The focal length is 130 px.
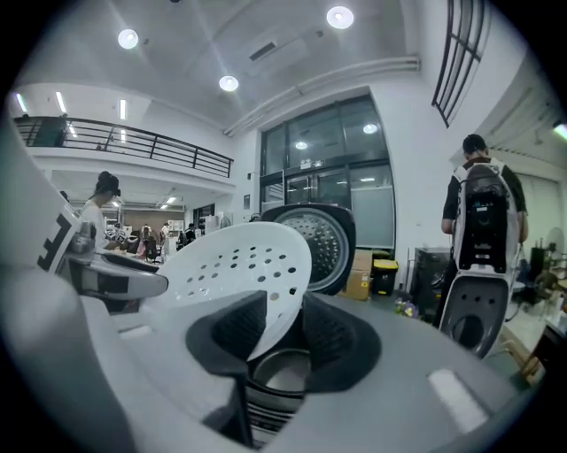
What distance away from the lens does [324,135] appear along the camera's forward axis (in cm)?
296.1

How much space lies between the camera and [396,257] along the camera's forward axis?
2.007 metres

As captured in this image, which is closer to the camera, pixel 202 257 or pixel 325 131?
pixel 202 257

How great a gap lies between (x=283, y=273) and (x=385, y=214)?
9.641 feet

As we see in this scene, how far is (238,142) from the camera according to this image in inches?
169.38

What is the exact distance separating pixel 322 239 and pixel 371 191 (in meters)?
2.791

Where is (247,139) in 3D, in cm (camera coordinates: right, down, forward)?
(-129.8, -304.2, 404.0)

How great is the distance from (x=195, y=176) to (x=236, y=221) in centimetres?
186.9

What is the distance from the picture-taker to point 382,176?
7.500ft

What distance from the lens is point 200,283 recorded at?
15.2 centimetres

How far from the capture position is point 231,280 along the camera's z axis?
0.512 feet

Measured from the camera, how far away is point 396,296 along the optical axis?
163.5 centimetres

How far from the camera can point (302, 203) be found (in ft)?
1.083

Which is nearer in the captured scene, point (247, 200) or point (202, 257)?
point (202, 257)

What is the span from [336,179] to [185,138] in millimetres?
4428

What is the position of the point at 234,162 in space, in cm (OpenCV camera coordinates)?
(-184.3, -235.7, 439.5)

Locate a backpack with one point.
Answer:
[483, 221]

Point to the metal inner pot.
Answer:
(279, 372)

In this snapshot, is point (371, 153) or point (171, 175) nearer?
point (371, 153)
